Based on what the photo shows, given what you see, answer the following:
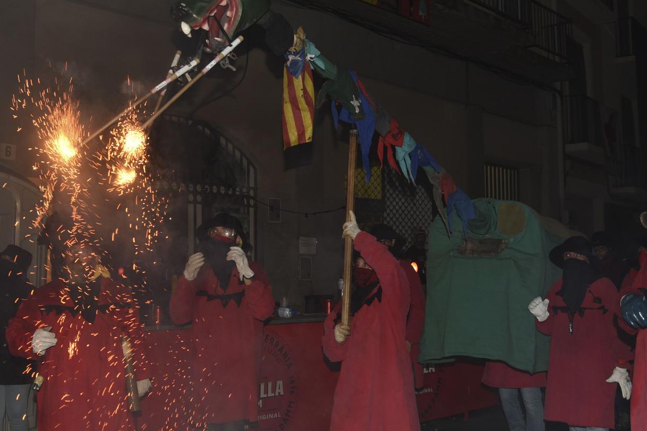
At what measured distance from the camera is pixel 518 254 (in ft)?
22.0

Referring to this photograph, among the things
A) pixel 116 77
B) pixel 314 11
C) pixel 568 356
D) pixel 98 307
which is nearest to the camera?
pixel 98 307

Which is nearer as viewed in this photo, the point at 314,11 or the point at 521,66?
the point at 314,11

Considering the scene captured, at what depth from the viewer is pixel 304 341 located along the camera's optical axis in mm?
7352

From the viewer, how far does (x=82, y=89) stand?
347 inches

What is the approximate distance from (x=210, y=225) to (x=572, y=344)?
2.96 metres

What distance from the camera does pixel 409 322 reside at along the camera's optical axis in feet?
22.5

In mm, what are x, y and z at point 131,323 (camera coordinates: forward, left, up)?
(5219, 1272, -719)

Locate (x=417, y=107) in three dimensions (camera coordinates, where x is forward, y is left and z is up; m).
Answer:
(13.71, -1.62, 1.87)

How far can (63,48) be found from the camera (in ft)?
28.5

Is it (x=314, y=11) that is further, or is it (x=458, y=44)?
(x=458, y=44)

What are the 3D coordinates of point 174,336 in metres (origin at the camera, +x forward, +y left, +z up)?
(6.28, 1.19, -0.97)

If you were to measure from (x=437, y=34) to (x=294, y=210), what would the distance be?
4554 millimetres

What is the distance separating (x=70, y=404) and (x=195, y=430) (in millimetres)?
1784

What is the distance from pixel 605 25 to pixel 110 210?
16.2 m

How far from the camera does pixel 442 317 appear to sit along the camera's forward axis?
22.8ft

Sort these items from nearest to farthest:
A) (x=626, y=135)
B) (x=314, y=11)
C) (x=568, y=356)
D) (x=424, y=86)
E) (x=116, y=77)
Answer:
1. (x=568, y=356)
2. (x=116, y=77)
3. (x=314, y=11)
4. (x=424, y=86)
5. (x=626, y=135)

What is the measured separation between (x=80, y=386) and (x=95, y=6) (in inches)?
222

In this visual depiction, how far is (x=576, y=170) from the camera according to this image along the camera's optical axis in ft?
61.0

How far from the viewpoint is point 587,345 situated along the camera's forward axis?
6157mm

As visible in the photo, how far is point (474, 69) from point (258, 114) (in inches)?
236

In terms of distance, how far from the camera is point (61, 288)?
16.1 feet
